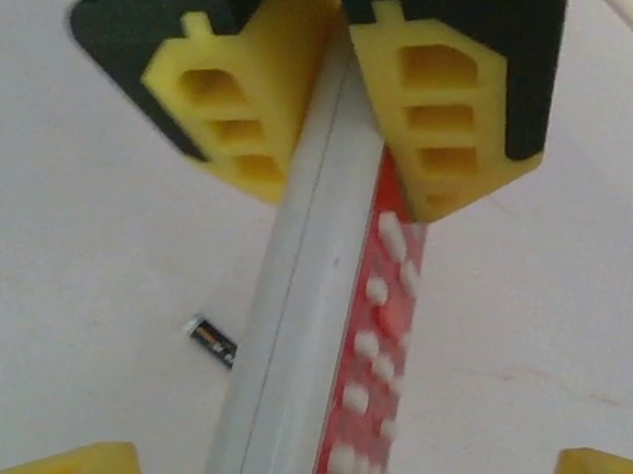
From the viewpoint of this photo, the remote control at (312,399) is 3.0 in away.
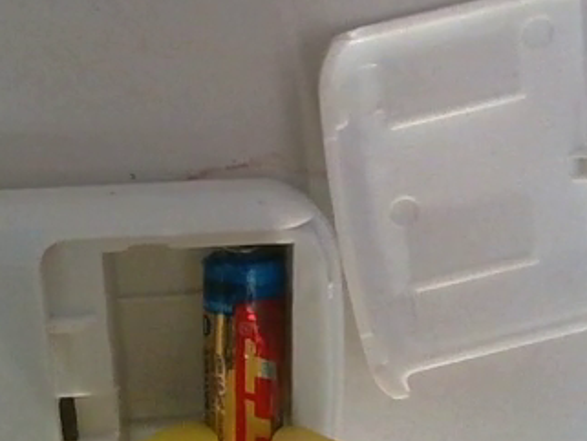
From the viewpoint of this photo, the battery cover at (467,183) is 3.6 in away.
